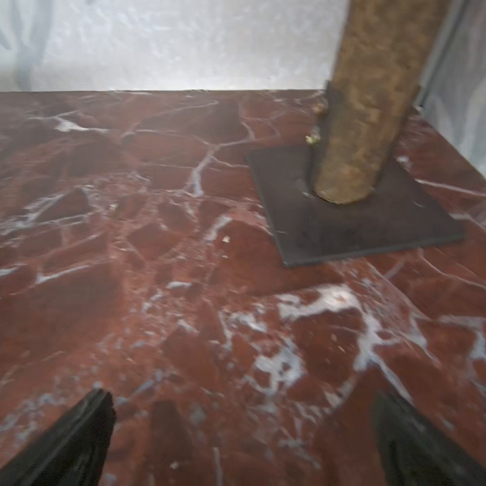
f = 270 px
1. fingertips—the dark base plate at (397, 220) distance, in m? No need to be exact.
0.19
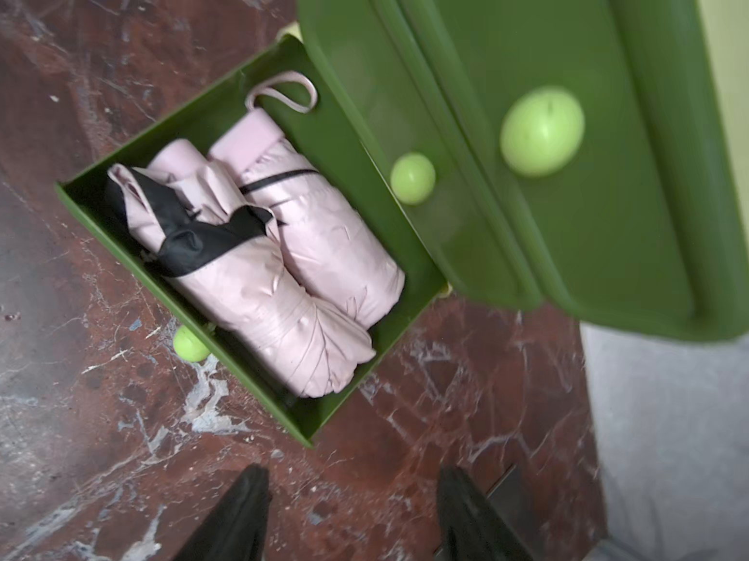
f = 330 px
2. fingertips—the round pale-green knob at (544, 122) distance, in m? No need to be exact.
0.12
